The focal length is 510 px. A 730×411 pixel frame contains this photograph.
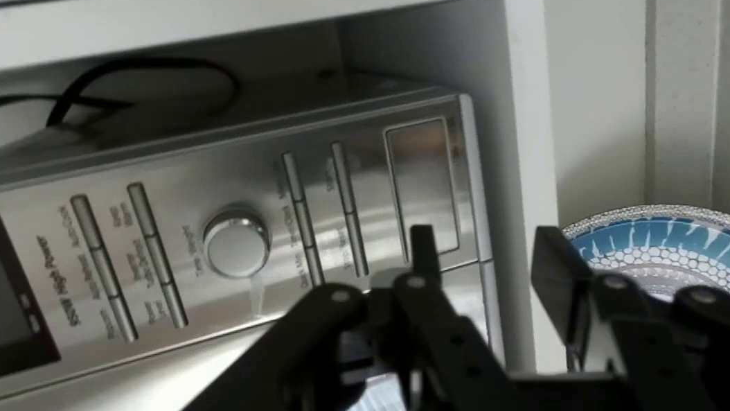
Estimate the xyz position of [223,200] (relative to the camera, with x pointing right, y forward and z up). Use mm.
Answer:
(-59, 215, 2)

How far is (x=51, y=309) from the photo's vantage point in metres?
0.21

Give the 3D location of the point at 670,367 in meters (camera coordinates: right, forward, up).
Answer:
(0.053, 0.086, -0.028)

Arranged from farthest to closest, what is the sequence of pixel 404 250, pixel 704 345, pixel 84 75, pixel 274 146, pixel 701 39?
pixel 701 39, pixel 84 75, pixel 404 250, pixel 274 146, pixel 704 345

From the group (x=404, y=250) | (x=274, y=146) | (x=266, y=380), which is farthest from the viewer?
(x=404, y=250)

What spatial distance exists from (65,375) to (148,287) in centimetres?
4.9

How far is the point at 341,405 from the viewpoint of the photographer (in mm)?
118

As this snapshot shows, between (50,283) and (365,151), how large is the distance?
0.447 ft

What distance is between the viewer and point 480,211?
25.1cm

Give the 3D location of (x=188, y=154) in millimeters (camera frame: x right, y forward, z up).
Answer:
(-71, 207, 21)

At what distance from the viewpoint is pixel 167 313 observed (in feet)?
0.72

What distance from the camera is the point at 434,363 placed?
0.296 feet

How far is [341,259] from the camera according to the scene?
0.23 m

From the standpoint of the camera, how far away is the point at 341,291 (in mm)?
119

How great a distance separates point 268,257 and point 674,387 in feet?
0.53

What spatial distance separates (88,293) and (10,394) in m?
0.05

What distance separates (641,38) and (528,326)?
22.23 inches

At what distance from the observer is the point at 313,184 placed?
0.22 metres

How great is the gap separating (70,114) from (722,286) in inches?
31.10

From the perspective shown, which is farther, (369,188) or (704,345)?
(369,188)

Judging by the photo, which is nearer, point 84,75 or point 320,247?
point 320,247

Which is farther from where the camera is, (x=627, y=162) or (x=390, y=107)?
(x=627, y=162)

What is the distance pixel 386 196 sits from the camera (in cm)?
23.4
